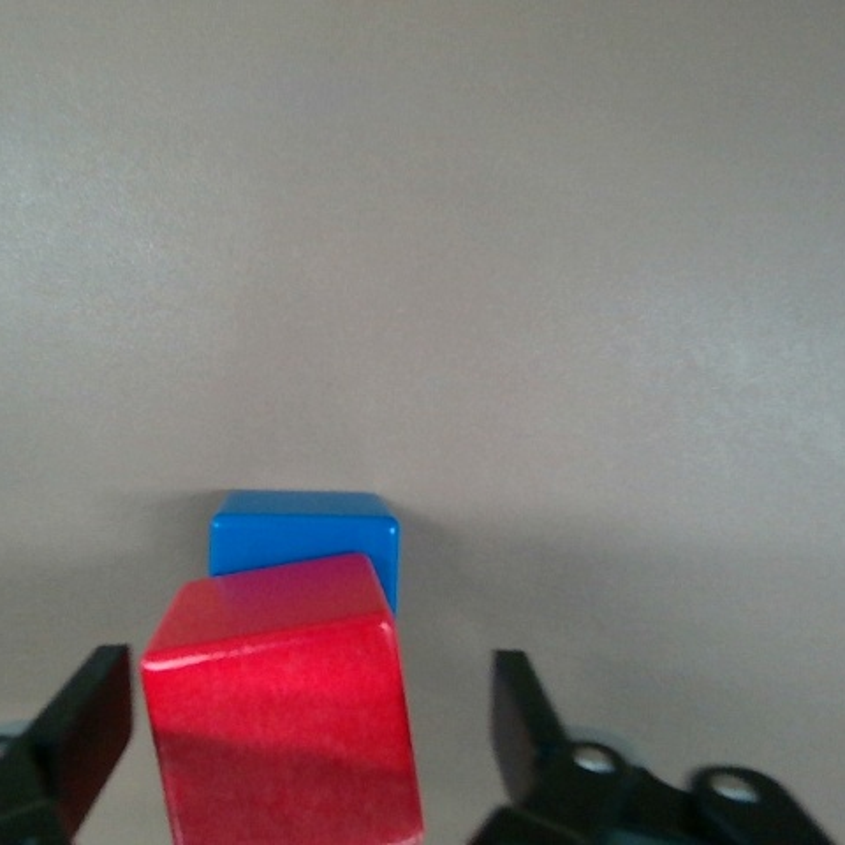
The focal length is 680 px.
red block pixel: (280, 713)
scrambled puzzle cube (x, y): Not in this picture.
